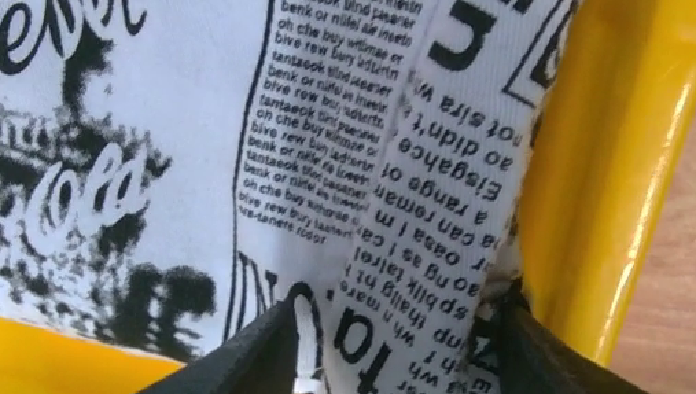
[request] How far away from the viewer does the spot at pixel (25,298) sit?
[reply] 17.5 cm
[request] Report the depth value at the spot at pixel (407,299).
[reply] 12.7 cm
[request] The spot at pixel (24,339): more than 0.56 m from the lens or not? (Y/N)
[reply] N
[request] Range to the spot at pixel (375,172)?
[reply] 12.9 cm
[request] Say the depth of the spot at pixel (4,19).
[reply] 14.5 cm
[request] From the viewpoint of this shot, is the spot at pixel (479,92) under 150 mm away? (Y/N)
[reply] Y
